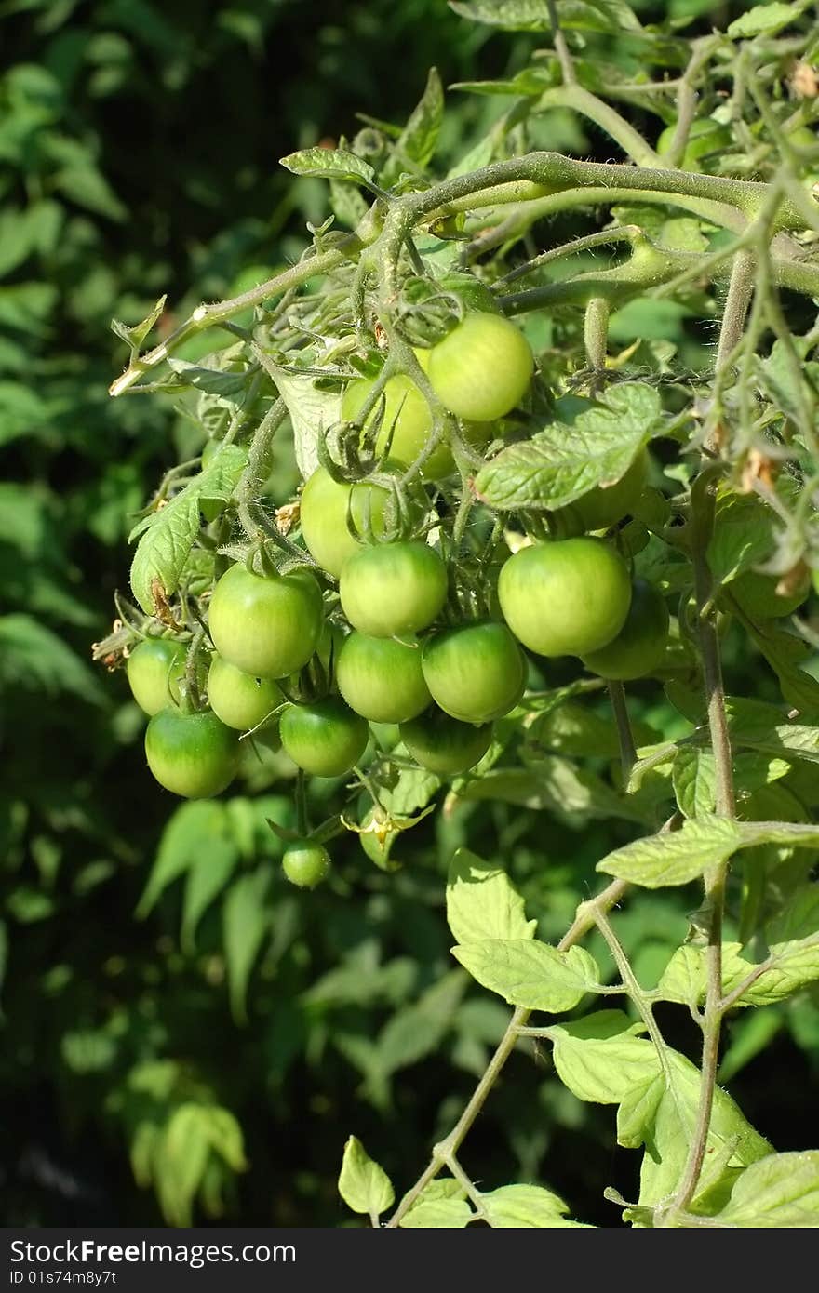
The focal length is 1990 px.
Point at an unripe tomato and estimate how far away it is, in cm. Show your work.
Position in the image: (409, 423)
Opposite edges: (350, 384), (479, 449)
Apparent span = sqrt((479 - 350)^2 + (449 - 384)^2) = 144 px
Actual span ≈ 3.8 cm
Depth = focal length * actual span / apparent span = 1990 * 3.8 / 144 = 52.5 cm
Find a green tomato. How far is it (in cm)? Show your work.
Position in the image: (566, 596)
Opposite edges: (500, 602), (630, 589)
Apparent span = sqrt((630 - 500)^2 + (602 - 589)^2) = 131 px
Actual span ≈ 3.3 cm
Depth = focal length * actual span / apparent span = 1990 * 3.3 / 131 = 50.1 cm
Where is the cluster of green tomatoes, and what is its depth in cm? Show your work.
Position in the image: (396, 610)
Opposite edges: (155, 778), (645, 455)
Apparent span = sqrt((645 - 155)^2 + (778 - 455)^2) = 587 px
Actual span ≈ 15.2 cm
Depth = focal length * actual span / apparent span = 1990 * 15.2 / 587 = 51.5 cm
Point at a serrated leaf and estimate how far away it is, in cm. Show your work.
Position in the image: (573, 453)
Opposite edges: (486, 500), (659, 406)
Apparent span = sqrt((659 - 486)^2 + (500 - 406)^2) = 197 px
Actual span ≈ 4.8 cm
Depth = focal length * actual span / apparent span = 1990 * 4.8 / 197 = 48.5 cm
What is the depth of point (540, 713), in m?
0.67
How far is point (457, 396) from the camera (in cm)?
49.0
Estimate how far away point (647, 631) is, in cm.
54.7
